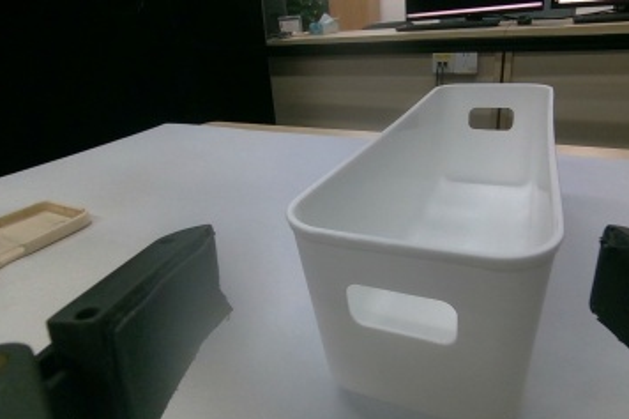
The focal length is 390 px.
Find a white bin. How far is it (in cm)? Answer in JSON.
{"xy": [428, 225], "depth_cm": 31.8}
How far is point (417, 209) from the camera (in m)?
0.323
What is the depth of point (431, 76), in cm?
152.6
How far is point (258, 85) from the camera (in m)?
1.461
